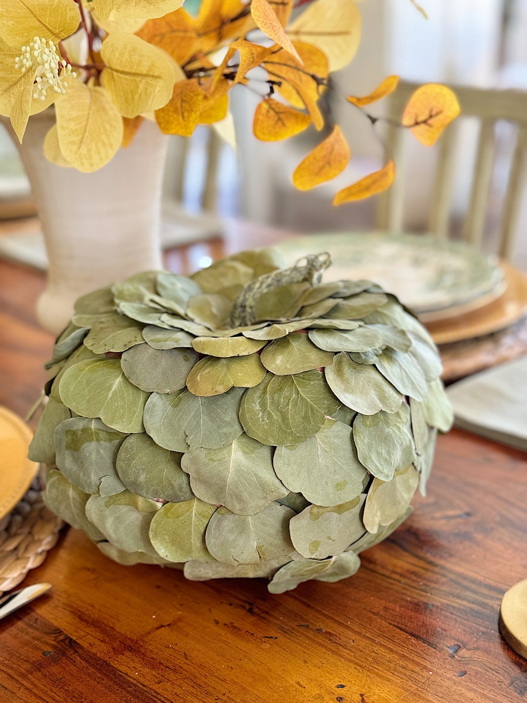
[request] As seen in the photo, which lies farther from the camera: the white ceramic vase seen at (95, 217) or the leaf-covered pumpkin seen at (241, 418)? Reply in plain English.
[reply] Comparing the white ceramic vase seen at (95, 217) with the leaf-covered pumpkin seen at (241, 418), the object at greater depth is the white ceramic vase.
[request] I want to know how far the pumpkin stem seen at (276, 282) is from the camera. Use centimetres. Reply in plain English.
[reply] The distance between the lens and the pumpkin stem seen at (276, 282) is 65.3 cm.
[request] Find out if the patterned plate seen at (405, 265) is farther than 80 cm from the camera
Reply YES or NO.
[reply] YES
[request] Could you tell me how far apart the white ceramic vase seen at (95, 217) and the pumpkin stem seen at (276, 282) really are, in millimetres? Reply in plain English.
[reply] The distance from the white ceramic vase seen at (95, 217) to the pumpkin stem seen at (276, 282) is 178 mm.
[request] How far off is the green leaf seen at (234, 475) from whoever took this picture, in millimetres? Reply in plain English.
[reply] The range from the camera to the green leaf seen at (234, 475) is 574 mm.
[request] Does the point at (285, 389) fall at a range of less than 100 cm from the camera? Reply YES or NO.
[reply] YES
